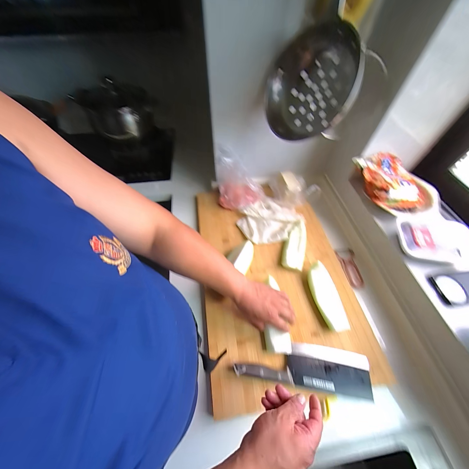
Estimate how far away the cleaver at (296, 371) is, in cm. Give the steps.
Endpoints: (233, 364), (372, 392)
Real size ≈ 31.4 cm
Size in pixels = sqrt((372 - 233)^2 + (392 - 364)^2) = 142 px
Focal length ≈ 200 px
Depth = focal length * real size / size in pixels = 200 * 31.4 / 142 = 44.2 cm
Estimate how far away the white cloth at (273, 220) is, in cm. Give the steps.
Endpoints: (243, 208), (284, 240)
Real size ≈ 17.4 cm
Size in pixels = sqrt((284 - 243)^2 + (240 - 208)^2) = 52 px
Depth = focal length * real size / size in pixels = 200 * 17.4 / 52 = 66.9 cm
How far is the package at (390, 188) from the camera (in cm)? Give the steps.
Endpoints: (356, 156), (424, 213)
Real size ≈ 26.0 cm
Size in pixels = sqrt((424 - 356)^2 + (213 - 156)^2) = 89 px
Depth = focal length * real size / size in pixels = 200 * 26.0 / 89 = 58.4 cm
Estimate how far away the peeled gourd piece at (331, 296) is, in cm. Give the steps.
Endpoints: (312, 264), (342, 331)
Real size ≈ 19.1 cm
Size in pixels = sqrt((342 - 312)^2 + (331 - 264)^2) = 73 px
Depth = focal length * real size / size in pixels = 200 * 19.1 / 73 = 52.3 cm
